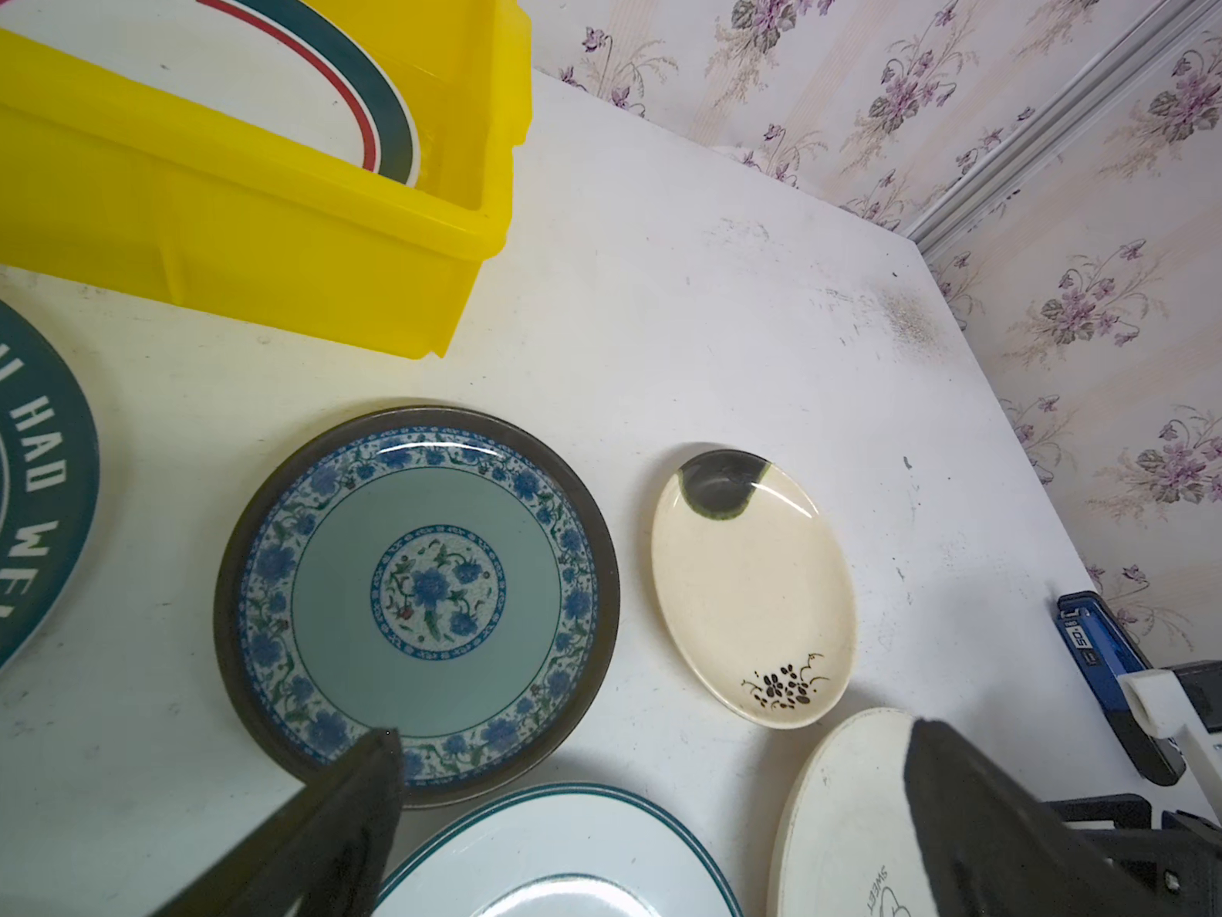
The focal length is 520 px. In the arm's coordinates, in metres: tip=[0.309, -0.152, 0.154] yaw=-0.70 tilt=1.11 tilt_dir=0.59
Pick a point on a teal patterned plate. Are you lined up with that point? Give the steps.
Teal patterned plate: at (420, 576)
Going straight down, the gripper lands at: (481, 787)
Gap right in the picture ~ -0.035 m
Gap up in the picture ~ 0.071 m
Picture right, in the arm's axes = (cos(yaw), sin(yaw)) = (cos(-0.70), sin(-0.70)) = (0.765, -0.644)
Picture up, in the arm's axes = (-sin(yaw), cos(yaw)) = (0.644, 0.765)
Move = gap right * picture right + gap up * picture up = -0.035 * (0.765, -0.644) + 0.071 * (0.644, 0.765) = (0.019, 0.077) m
Goal = tip + move = (0.309, -0.152) + (0.019, 0.077) = (0.328, -0.075) m
Distance to move = sqrt(0.019**2 + 0.077**2) = 0.079 m
Lined up (within 0.02 m)? 0.079 >= 0.02, so no
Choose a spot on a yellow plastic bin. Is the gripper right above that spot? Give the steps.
Yellow plastic bin: at (96, 181)
Going straight down, the gripper lands at: (481, 787)
Gap right in the picture ~ -0.159 m
Gap up in the picture ~ 0.150 m
Picture right, in the arm's axes = (cos(yaw), sin(yaw)) = (cos(-0.70), sin(-0.70)) = (0.765, -0.644)
Picture up, in the arm's axes = (-sin(yaw), cos(yaw)) = (0.644, 0.765)
Move = gap right * picture right + gap up * picture up = -0.159 * (0.765, -0.644) + 0.150 * (0.644, 0.765) = (-0.025, 0.217) m
Goal = tip + move = (0.309, -0.152) + (-0.025, 0.217) = (0.284, 0.065) m
Distance to move = sqrt((-0.025)**2 + 0.217**2) = 0.218 m
Lined up (within 0.02 m)? 0.218 >= 0.02, so no
